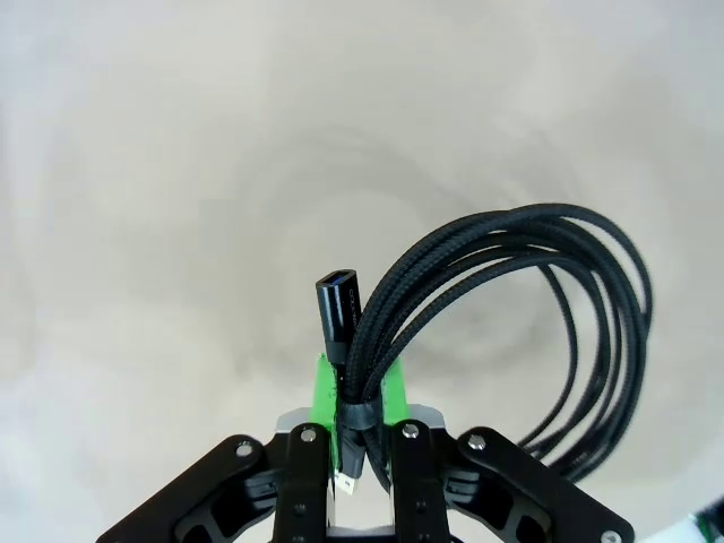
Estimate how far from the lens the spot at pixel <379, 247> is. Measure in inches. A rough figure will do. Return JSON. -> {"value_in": 8}
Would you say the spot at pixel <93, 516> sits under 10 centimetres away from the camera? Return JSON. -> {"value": false}
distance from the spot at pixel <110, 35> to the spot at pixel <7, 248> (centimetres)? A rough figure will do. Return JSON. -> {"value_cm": 15}
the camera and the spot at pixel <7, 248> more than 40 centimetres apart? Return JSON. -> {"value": false}
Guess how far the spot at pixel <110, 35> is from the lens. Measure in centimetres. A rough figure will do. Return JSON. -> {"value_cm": 17}
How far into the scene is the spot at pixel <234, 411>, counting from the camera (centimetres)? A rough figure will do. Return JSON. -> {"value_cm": 23}
